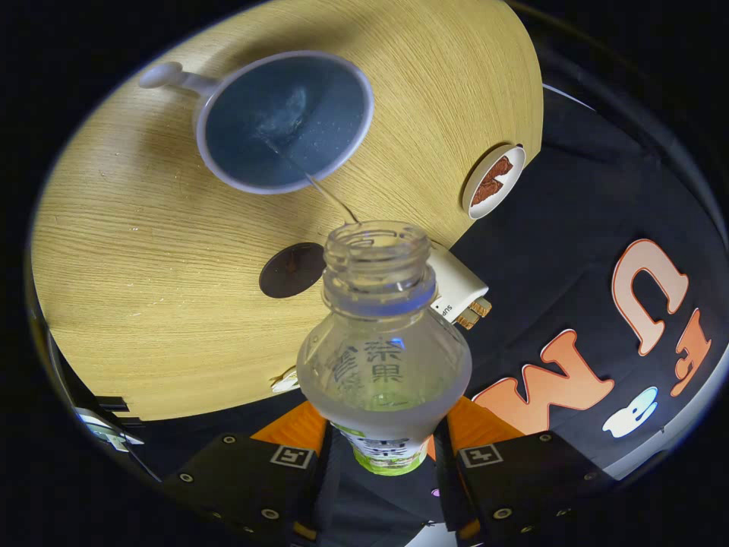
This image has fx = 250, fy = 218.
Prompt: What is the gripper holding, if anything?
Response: The gripper is holding a clear plastic bottle with no cap on it.

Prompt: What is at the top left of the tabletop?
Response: It is a round white-rimmed pan or pot with a handle and a dark inside.

Prompt: If I'm looking through this camera, how far away is point (256, 295) (centimeters)? Don't use digits.
Response: Twenty-nine centimetres.

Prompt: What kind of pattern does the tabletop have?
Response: The tabletop has a light wood-grain pattern with fine lines.

Prompt: What's the camera depth reading for the dark round coaster @ (291, 270) (centimeters)? Don't use digits.
Response: Thirty centimetres.

